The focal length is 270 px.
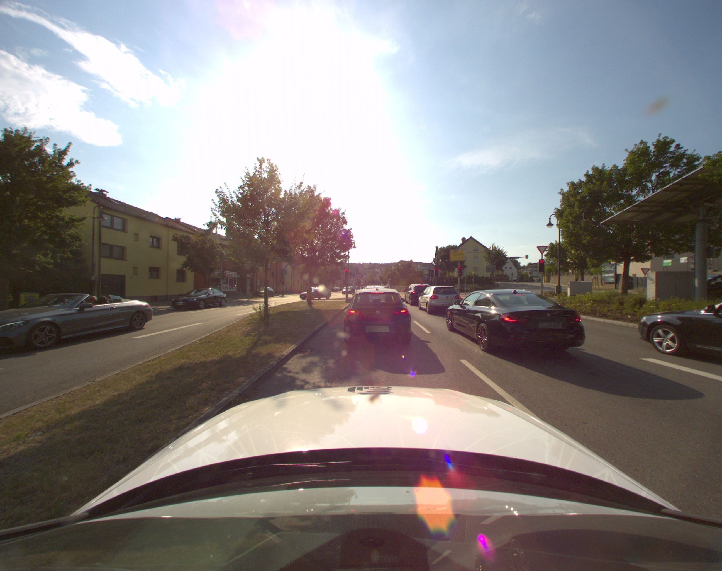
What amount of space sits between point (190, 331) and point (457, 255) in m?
26.3

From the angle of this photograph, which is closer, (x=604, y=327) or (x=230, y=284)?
(x=604, y=327)

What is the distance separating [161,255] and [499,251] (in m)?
57.6

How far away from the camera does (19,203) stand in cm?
1114

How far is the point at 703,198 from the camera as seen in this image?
1030 centimetres

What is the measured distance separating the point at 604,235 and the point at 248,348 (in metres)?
16.7

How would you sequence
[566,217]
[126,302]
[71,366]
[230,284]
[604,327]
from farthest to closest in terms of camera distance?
[230,284] > [566,217] > [126,302] > [604,327] > [71,366]

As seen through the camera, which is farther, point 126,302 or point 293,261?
point 293,261

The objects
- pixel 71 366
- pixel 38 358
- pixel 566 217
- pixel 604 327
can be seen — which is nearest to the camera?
pixel 71 366

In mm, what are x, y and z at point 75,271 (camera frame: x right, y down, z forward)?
(-19633, -845, 18265)

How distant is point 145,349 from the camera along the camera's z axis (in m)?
6.70

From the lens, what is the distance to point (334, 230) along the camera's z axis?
61.9 feet

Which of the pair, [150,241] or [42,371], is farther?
[150,241]

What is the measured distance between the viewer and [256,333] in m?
7.94

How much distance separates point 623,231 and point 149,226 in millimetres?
34185

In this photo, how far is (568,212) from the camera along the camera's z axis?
48.5 ft

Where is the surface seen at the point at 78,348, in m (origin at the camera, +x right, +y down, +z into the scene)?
(-7.22, 1.61, 6.79)

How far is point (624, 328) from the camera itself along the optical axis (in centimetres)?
894

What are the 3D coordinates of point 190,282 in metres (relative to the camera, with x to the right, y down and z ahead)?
(-18.97, -0.14, 29.19)

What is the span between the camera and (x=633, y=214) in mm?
11290

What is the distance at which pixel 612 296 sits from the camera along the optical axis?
15009mm

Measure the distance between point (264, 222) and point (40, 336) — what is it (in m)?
6.31

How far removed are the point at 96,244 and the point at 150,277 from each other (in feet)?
18.3
